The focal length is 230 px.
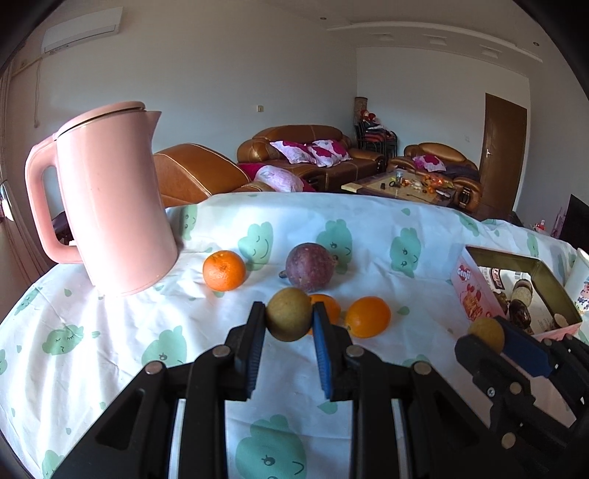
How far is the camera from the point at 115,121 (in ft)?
0.466

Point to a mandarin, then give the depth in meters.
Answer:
(224, 270), 0.217 meters

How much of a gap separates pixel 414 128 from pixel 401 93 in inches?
28.63

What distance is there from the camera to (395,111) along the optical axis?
3.303 m

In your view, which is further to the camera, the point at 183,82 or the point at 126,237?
the point at 183,82

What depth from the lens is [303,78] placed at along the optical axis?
8.528ft

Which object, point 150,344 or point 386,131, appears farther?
point 386,131

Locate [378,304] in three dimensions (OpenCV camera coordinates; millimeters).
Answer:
(76, 44, 173)

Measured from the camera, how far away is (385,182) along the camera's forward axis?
67.80 inches

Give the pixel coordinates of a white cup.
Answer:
(580, 280)

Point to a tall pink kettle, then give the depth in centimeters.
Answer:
[114,217], 18.4 centimeters

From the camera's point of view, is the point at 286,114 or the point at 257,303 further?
the point at 286,114

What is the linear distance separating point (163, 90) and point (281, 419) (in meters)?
2.431

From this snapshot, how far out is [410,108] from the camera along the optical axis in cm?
307.9

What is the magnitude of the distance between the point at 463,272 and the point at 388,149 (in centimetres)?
405.6

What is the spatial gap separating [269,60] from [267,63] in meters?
0.051

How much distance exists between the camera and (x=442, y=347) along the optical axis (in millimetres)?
155

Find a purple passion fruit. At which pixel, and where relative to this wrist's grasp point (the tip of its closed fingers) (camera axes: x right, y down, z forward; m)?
(310, 266), offset (0.021, -0.021, 0.075)

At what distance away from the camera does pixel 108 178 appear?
16.3 centimetres

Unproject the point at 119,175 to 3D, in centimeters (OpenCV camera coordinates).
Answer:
(-17.2, -7.7, 17.2)

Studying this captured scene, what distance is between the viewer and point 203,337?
0.175 m

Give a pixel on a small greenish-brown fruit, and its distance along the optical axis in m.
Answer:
(289, 319), 0.105 m
